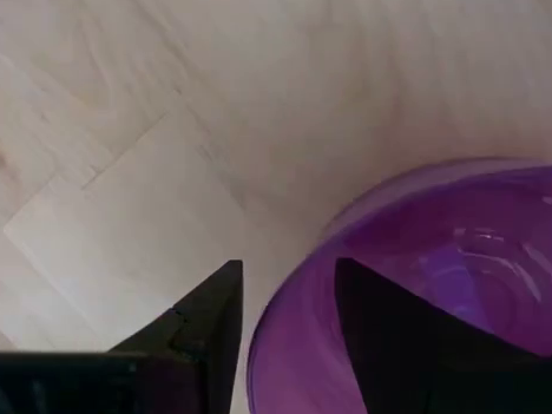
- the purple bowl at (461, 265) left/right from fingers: Right: 5.7 cm.
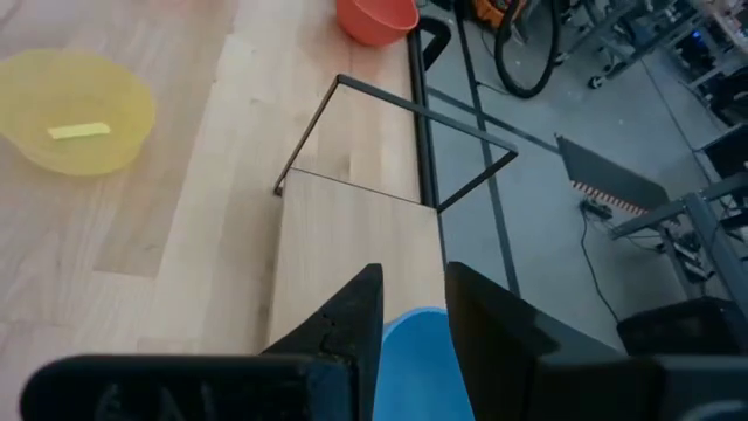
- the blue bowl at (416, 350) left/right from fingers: Right: 2.0 cm.
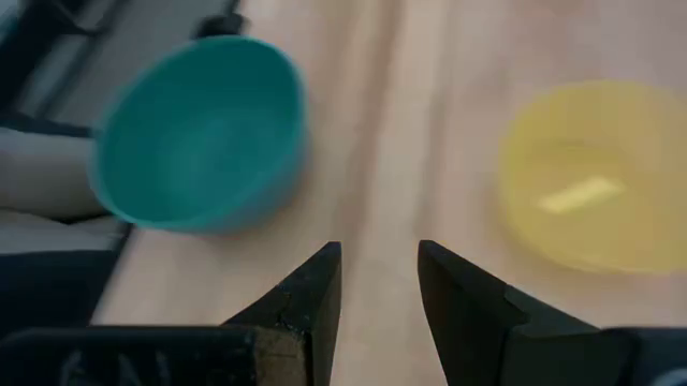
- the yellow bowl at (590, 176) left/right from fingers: Right: 15.1 cm.
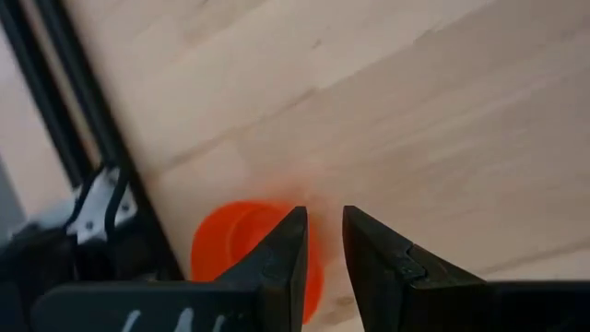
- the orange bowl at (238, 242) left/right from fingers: Left: 6.5 cm.
